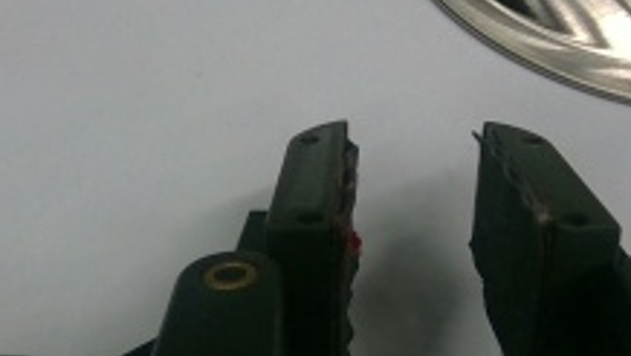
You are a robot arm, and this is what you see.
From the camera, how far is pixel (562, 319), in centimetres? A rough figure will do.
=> approximately 7cm
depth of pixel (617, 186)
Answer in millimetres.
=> approximately 121mm
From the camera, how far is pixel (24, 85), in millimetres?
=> approximately 146mm
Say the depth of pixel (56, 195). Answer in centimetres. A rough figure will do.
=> approximately 13cm
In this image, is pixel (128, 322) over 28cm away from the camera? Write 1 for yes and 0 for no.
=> 0
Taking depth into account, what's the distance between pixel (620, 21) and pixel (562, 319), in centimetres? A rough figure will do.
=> approximately 10cm
